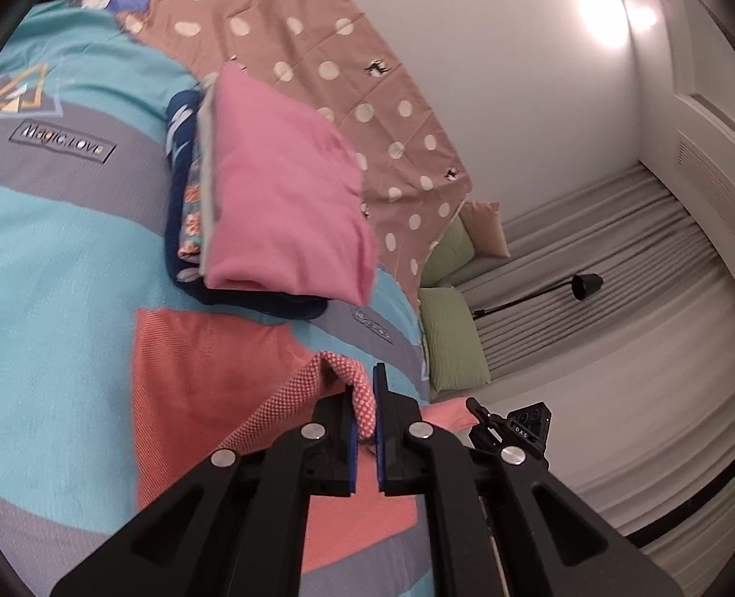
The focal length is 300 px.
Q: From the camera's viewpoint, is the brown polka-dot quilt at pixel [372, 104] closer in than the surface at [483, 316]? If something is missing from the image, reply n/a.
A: yes
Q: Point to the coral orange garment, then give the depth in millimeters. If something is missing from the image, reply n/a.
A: [203, 360], 210 mm
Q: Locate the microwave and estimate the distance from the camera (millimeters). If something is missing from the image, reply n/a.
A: n/a
